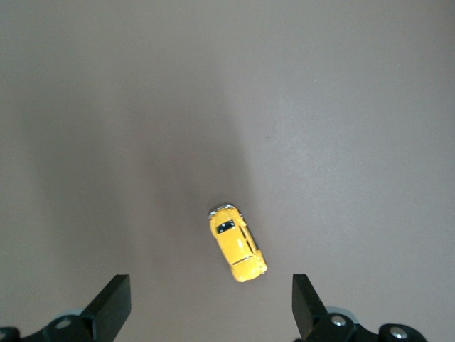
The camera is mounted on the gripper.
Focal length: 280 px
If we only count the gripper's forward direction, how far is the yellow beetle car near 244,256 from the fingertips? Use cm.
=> 19.1 centimeters
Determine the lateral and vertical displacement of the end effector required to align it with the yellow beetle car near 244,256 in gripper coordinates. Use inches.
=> Right 1.1 inches, then down 2.5 inches
